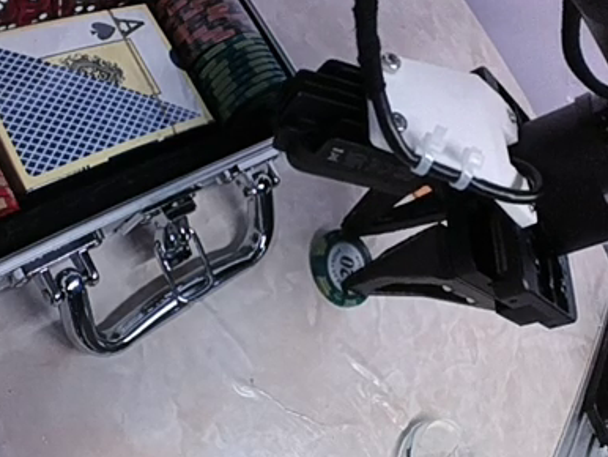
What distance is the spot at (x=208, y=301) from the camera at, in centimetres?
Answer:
Around 22.6 centimetres
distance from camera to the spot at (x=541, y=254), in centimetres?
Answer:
Around 20.3 centimetres
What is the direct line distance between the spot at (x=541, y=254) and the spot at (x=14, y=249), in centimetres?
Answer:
Around 18.5 centimetres
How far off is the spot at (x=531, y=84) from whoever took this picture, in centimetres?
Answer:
Around 63.0 centimetres
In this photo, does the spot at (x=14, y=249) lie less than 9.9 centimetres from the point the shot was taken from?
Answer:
No
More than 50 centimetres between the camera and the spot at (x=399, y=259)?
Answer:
No
